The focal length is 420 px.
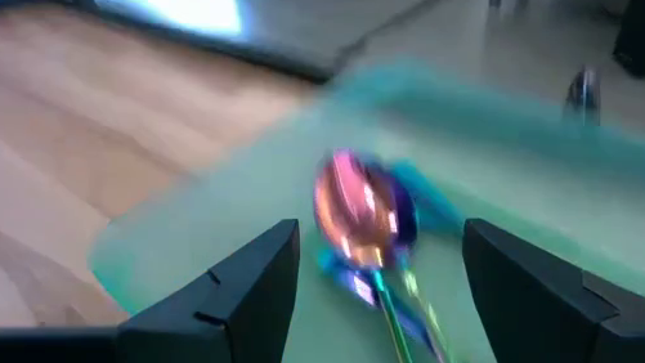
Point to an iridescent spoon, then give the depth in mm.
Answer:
(361, 219), 206 mm

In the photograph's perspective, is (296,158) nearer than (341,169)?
No

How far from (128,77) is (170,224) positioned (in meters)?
0.212

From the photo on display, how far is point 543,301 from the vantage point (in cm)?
7.0

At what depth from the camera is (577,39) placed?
213.3 centimetres

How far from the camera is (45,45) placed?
476 mm

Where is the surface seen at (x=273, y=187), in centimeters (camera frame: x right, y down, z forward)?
(-3.0, 0.3, 26.2)

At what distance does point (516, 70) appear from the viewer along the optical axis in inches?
77.39

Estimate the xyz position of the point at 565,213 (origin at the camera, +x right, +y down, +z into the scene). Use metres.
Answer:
(0.130, 0.017, 0.216)

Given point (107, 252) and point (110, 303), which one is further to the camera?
point (107, 252)

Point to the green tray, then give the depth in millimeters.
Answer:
(200, 243), 234 millimeters

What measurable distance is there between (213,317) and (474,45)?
2.424 meters

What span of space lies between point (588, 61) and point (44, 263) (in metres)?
2.340

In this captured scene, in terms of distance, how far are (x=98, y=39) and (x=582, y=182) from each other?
49.1 centimetres

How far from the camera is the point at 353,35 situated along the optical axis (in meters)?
2.477

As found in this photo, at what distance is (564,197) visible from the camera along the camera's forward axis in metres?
0.223

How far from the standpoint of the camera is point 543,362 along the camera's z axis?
0.071m

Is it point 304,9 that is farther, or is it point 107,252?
point 304,9

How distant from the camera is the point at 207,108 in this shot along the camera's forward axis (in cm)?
34.1
